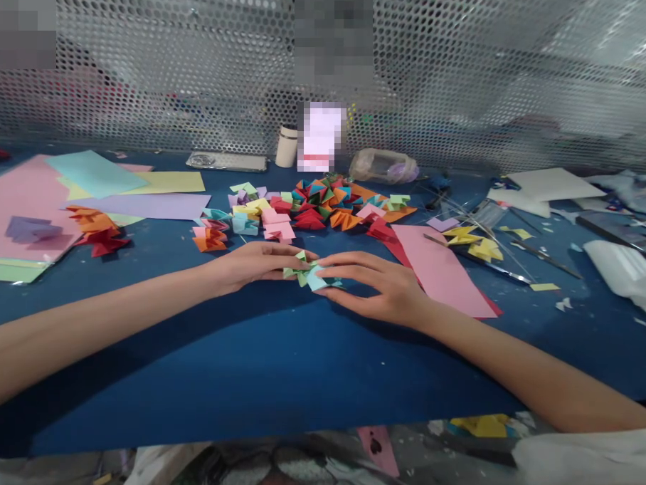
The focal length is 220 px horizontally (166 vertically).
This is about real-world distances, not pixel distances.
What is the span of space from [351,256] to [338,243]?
0.451ft

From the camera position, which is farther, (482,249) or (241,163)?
(241,163)

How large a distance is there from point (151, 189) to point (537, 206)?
85.2cm

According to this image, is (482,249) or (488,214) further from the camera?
(488,214)

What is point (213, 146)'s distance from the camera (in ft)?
1.59

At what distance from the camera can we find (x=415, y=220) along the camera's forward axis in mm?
465

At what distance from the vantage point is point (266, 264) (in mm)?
219

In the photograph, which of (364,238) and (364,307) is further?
(364,238)

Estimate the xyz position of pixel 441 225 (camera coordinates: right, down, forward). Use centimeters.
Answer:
(20.8, -3.8, 44.1)

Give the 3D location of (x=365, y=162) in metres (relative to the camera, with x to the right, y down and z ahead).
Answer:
(0.083, -0.214, 0.481)

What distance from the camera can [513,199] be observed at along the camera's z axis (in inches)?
24.74

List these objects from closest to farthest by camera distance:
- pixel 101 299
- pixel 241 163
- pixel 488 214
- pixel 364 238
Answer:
pixel 101 299 → pixel 364 238 → pixel 241 163 → pixel 488 214

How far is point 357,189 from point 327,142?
171mm

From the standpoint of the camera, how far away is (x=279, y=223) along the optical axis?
12.90 inches

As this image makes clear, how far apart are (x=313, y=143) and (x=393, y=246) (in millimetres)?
364

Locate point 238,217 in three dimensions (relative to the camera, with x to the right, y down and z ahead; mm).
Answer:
(-127, -50, 319)

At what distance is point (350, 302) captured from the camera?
228 mm

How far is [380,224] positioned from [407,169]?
0.21 meters

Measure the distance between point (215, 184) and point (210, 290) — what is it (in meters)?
0.32

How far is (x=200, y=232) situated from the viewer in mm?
278

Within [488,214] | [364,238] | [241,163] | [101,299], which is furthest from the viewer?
[488,214]

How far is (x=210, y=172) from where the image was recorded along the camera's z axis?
1.436 feet

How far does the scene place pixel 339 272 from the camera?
0.22 meters
